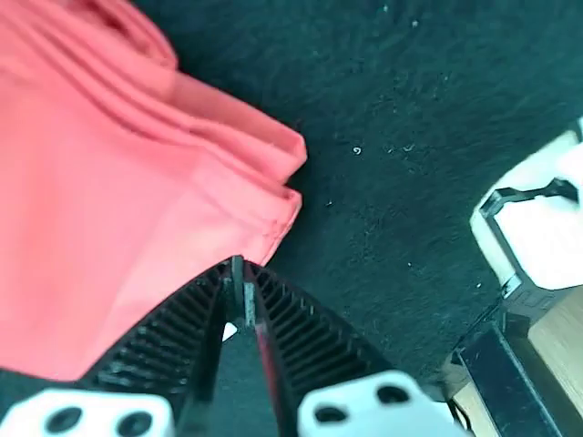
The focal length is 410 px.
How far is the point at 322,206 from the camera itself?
0.197 m

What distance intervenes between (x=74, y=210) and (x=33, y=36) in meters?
0.075

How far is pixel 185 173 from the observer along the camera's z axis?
180 mm

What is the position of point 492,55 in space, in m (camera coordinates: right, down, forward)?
(0.083, -0.062, 0.164)

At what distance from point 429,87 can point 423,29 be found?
2.3cm

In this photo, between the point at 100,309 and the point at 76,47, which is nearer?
the point at 76,47

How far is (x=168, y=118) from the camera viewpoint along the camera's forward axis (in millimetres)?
169

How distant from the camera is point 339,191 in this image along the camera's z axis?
0.632ft

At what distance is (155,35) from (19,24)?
49 millimetres

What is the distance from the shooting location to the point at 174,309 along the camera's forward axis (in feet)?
0.346

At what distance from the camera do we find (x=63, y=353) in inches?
9.40

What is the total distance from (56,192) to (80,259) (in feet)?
0.122

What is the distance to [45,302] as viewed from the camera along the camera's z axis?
0.221 m

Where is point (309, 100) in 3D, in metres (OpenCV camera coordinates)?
(0.012, -0.047, 0.171)

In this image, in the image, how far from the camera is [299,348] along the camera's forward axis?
93mm

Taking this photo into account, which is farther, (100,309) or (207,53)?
(100,309)

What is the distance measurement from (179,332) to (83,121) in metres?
0.115

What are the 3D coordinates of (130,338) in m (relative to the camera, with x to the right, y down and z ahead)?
(-0.034, 0.028, 0.093)

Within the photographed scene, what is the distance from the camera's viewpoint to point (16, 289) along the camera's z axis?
0.702 ft

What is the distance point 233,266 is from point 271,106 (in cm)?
7.5
